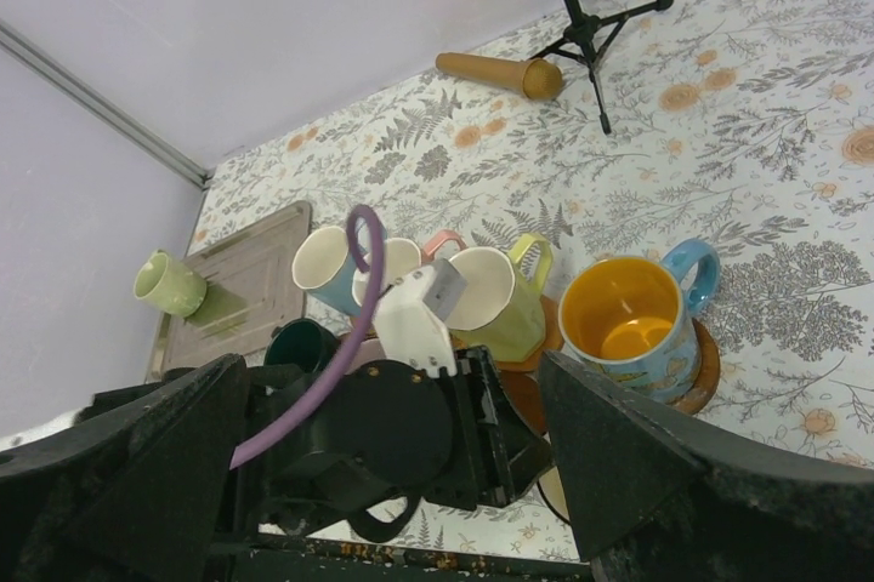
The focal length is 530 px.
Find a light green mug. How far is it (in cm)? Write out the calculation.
Location: (169, 285)
Endpoints: (141, 268), (199, 307)
Size in the image = √((199 - 141)² + (307 - 268)²) = 70 px
Physical size ≈ 12.1 cm
Depth = focal length × physical size / size in the image = 530 × 12.1 / 70 = 91.6 cm
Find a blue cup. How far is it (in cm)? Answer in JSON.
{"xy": [626, 309], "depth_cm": 44.8}
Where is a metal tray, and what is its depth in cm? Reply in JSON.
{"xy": [255, 297], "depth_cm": 83.4}
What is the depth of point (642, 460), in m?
0.087
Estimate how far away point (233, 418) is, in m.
0.137
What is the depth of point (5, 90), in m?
0.871
